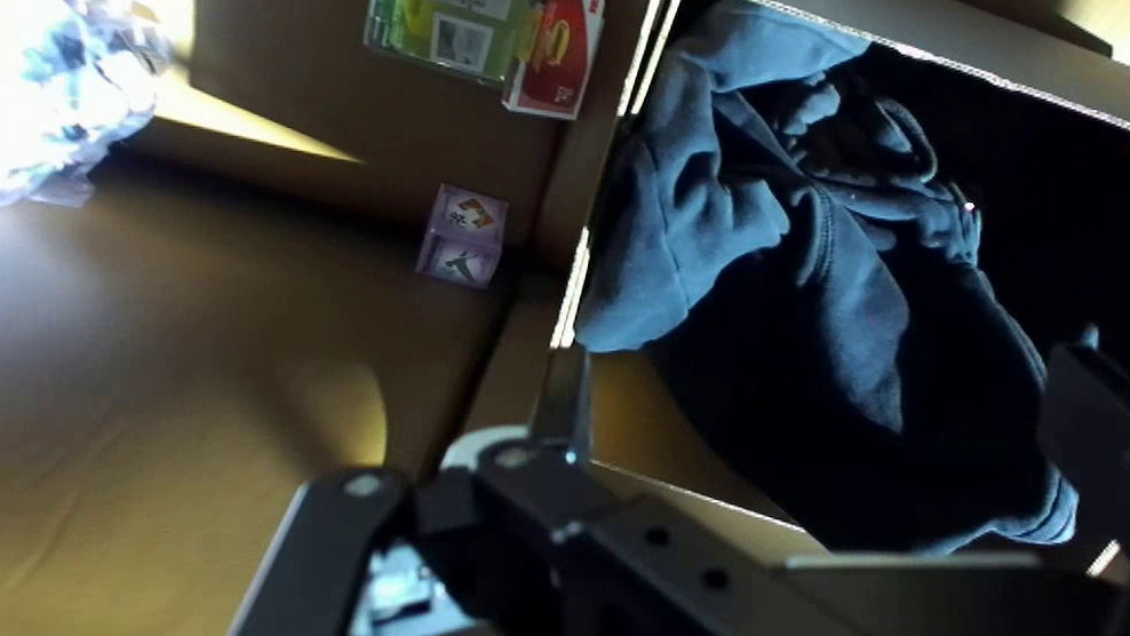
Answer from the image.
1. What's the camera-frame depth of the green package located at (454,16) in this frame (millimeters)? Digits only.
664
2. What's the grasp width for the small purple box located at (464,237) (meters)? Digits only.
0.066
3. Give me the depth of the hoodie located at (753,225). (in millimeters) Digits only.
459
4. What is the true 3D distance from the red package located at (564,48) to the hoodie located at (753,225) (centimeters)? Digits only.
32.1
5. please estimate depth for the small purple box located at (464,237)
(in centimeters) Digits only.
73.3
